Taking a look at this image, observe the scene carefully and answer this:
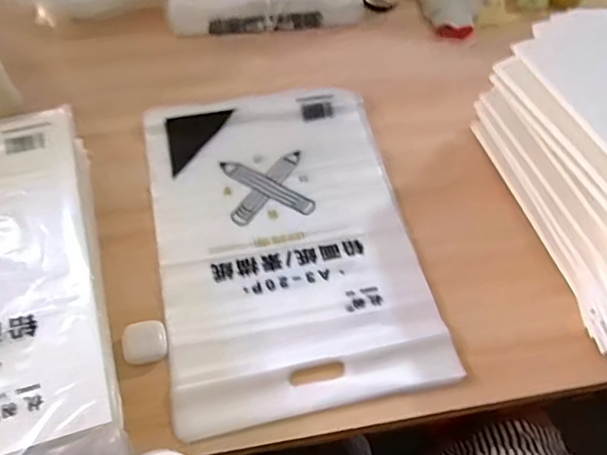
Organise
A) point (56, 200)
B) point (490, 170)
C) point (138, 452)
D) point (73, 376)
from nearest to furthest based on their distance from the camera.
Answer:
point (73, 376) → point (138, 452) → point (56, 200) → point (490, 170)

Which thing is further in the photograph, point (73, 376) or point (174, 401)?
point (174, 401)

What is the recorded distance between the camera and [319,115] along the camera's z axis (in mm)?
818

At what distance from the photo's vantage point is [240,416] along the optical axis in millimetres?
554

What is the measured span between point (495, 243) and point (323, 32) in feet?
1.692

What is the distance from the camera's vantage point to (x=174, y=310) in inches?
23.97

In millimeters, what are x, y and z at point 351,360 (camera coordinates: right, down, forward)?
(56, 157, 591)

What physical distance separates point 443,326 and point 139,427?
36.2 cm

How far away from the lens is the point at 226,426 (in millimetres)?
548

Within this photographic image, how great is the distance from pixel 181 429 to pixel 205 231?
0.259 meters

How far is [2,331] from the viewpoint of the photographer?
1.576 ft

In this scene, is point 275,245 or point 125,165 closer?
point 275,245

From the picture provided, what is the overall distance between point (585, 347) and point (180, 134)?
2.050 feet

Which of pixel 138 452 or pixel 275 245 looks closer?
pixel 138 452

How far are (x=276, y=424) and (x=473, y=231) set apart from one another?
379mm

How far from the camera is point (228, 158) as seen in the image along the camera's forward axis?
2.493ft

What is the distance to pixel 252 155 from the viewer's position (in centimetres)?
76.6

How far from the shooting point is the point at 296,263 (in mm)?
661

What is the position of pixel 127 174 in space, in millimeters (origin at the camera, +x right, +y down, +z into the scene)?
(-267, -80, 769)

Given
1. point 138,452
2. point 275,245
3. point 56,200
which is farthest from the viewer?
point 275,245

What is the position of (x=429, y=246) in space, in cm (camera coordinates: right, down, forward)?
(17.9, 2.9, 73.3)

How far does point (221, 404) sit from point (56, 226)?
0.271m

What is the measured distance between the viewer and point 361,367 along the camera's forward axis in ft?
1.934
